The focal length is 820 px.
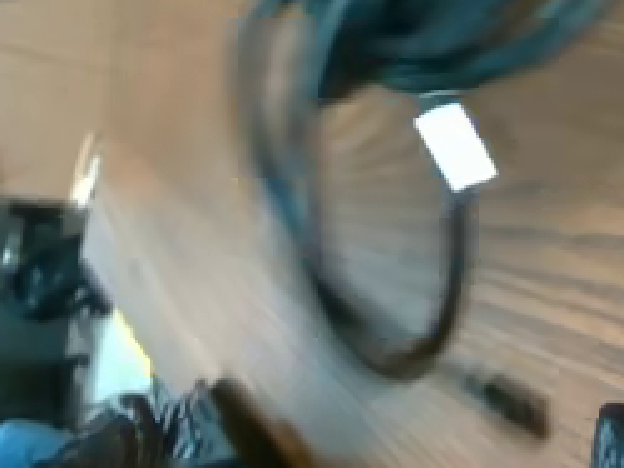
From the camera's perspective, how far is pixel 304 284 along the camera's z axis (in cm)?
46.5

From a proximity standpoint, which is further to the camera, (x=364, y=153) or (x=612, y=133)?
(x=364, y=153)

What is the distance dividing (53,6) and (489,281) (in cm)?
63.8

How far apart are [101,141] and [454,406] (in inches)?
24.20

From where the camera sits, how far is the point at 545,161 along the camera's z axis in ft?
0.994

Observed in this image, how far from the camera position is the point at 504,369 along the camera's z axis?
320 mm

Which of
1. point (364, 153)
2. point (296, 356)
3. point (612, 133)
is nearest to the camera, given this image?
point (612, 133)

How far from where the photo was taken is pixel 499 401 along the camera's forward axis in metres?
0.321

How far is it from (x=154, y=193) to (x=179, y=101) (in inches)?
3.46

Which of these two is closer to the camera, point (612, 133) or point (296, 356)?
point (612, 133)

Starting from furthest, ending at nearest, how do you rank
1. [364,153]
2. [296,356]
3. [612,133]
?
[296,356]
[364,153]
[612,133]

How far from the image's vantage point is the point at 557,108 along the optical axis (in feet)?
0.979

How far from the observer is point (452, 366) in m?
0.349

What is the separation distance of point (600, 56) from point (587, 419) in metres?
0.128

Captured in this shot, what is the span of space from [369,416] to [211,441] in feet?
0.435

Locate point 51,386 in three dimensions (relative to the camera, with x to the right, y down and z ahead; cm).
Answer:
(-113.1, 65.8, 379.8)

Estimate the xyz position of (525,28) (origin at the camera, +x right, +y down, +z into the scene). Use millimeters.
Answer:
(86, -83, 316)

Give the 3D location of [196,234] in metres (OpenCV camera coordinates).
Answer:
(-0.083, -0.002, 0.613)

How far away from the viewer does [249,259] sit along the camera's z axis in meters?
0.531

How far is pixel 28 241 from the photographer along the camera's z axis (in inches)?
146.47

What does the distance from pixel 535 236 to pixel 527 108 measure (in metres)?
0.051

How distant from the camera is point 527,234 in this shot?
311 millimetres
